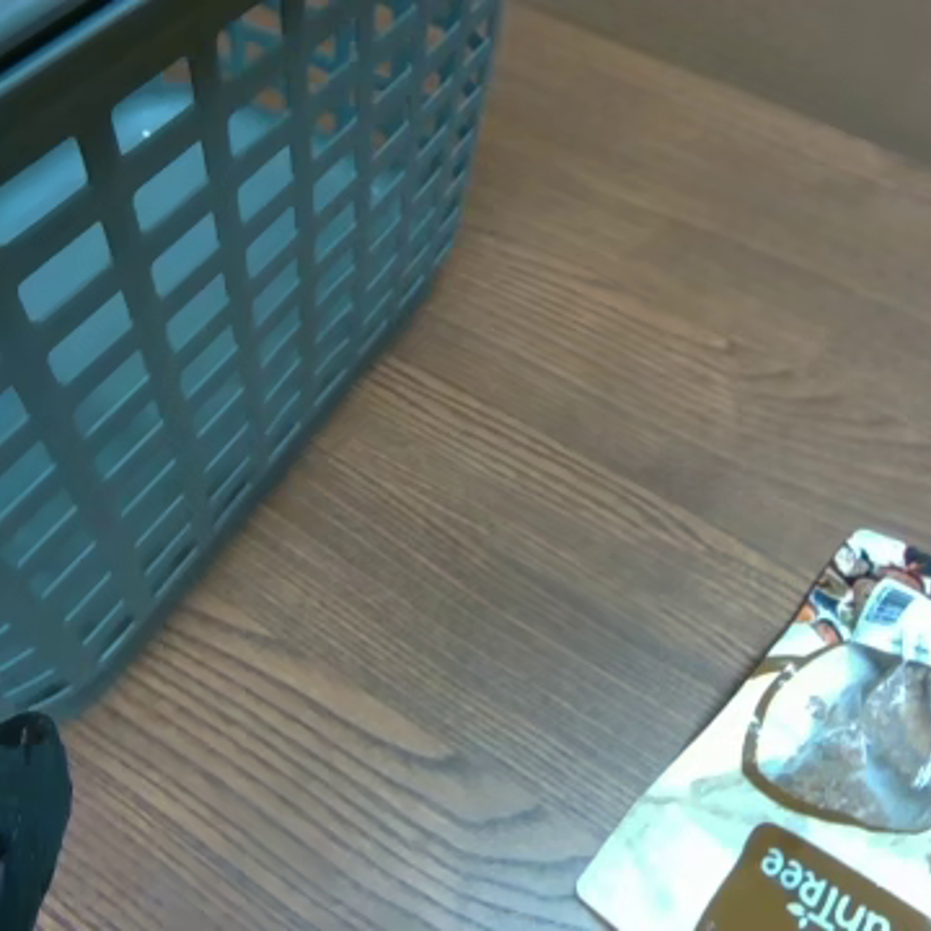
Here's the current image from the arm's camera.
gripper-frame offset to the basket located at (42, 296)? 10.1 cm left, 2.5 cm up and 11.3 cm forward
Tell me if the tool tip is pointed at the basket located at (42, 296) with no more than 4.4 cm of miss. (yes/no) No
